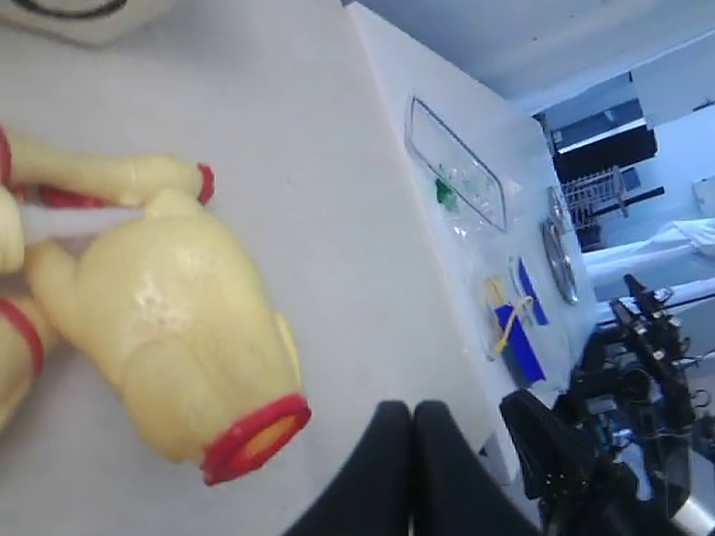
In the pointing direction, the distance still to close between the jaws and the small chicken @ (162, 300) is 14.3 cm.
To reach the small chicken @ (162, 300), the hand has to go left.
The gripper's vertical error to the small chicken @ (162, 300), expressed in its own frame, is 3.0 cm down.
